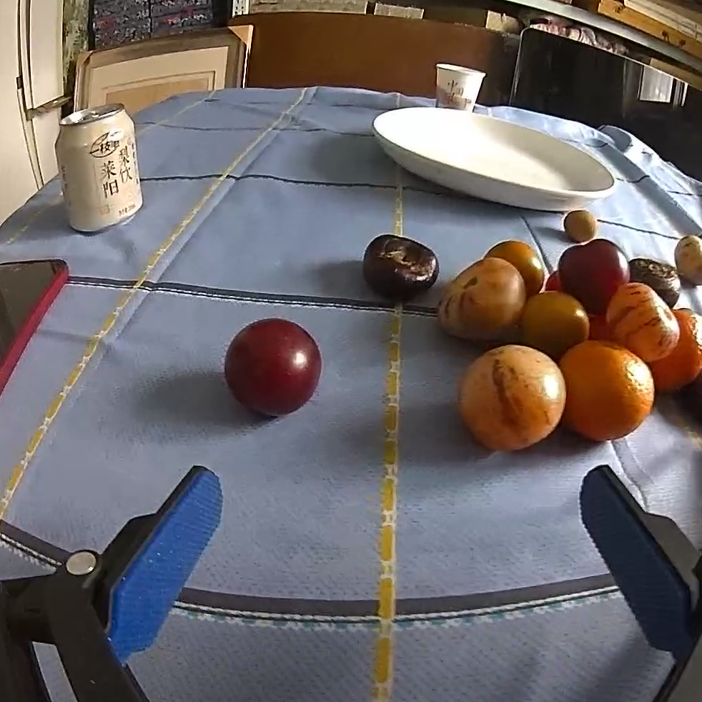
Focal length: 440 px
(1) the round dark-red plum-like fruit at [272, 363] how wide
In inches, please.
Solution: 1.5 in
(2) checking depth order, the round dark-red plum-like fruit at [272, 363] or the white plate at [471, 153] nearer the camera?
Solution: The round dark-red plum-like fruit
